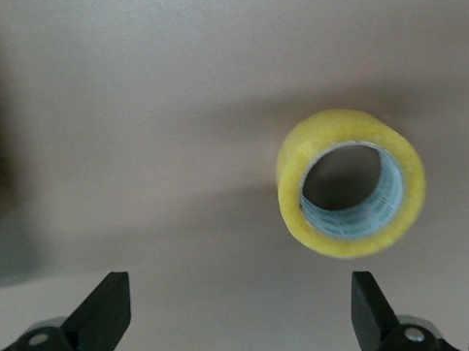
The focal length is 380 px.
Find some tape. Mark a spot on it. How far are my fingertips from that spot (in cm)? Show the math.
Where the fingertips would meet: pixel (241, 280), depth ~ 16.4 cm
Tape: pixel (355, 231), depth ~ 29.3 cm
Forward = object depth - fingertip depth = 29.3 - 16.4 = 12.9 cm
Right of the fingertips ~ 8.1 cm
Down from the fingertips ~ 1.1 cm
Distance = sqrt(forward**2 + right**2 + down**2) = sqrt(12.9**2 + 8.1**2 + 1.1**2) = 15.3 cm
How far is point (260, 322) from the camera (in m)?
0.359
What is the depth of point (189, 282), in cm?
34.5
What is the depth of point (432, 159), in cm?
32.1
